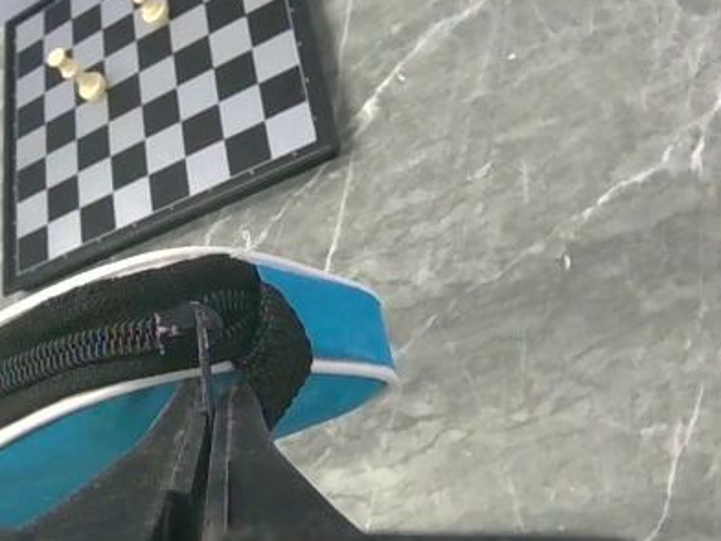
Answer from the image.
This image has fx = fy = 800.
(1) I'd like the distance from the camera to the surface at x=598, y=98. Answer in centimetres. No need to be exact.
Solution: 52 cm
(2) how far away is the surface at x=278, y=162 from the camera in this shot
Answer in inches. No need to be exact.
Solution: 23 in
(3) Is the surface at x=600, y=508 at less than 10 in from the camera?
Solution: no
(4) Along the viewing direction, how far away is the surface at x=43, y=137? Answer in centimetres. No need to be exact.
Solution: 69 cm
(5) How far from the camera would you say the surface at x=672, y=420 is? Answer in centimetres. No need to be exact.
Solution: 44 cm
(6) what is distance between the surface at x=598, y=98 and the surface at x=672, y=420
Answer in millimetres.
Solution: 202 mm
